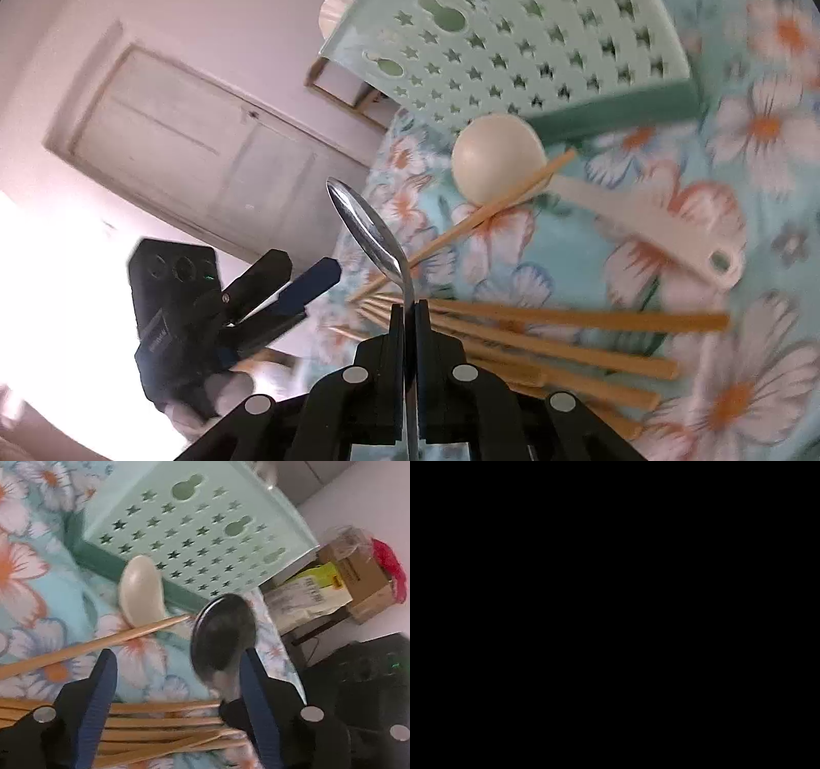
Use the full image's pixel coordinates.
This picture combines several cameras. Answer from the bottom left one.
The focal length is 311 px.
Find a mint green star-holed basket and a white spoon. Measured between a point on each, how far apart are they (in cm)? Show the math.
Mint green star-holed basket: pixel (203, 522), depth ≈ 24.0 cm
White spoon: pixel (139, 587), depth ≈ 23.2 cm
Offset across the image ≈ 7.1 cm
Depth offset = 24.0 − 23.2 = 0.8 cm
Straight-line distance = √(offset across the image² + depth offset²) = √(7.1² + 0.8²) = 7.1 cm
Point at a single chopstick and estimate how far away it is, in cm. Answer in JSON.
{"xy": [35, 665], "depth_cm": 15.7}
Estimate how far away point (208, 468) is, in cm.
20.3
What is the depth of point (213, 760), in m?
0.22
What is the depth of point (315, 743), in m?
0.06
